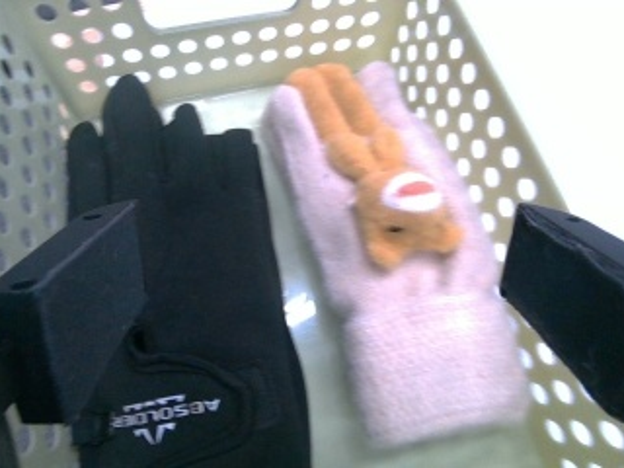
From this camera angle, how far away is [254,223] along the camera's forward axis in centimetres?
19.2

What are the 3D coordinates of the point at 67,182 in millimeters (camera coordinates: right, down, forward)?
(-122, -26, 206)

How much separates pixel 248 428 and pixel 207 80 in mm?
191

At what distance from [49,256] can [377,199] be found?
0.415ft

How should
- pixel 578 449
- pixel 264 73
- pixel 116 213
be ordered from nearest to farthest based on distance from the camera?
1. pixel 116 213
2. pixel 578 449
3. pixel 264 73

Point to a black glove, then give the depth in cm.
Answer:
[188,254], 18.2 cm

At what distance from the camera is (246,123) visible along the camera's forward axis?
24.9cm

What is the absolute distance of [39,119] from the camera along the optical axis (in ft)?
0.648

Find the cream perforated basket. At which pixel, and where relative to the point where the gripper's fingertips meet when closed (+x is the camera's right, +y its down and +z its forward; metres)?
[470, 108], offset (0.065, -0.059, 0.081)

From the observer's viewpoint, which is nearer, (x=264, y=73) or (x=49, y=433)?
(x=49, y=433)

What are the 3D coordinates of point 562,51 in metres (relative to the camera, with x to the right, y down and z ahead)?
(0.172, -0.125, 0.294)

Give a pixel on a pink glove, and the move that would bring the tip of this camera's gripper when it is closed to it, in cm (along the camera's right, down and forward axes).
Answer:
(402, 330), offset (2.9, 3.6, 5.6)

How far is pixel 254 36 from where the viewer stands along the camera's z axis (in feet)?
0.763

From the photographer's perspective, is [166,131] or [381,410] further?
[166,131]

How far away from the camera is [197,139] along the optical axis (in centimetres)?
20.7

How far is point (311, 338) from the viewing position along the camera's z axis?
0.201 metres

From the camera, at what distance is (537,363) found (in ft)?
0.587

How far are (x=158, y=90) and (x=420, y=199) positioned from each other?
0.549 ft

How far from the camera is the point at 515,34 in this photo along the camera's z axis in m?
0.298

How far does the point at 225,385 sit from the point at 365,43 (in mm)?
207
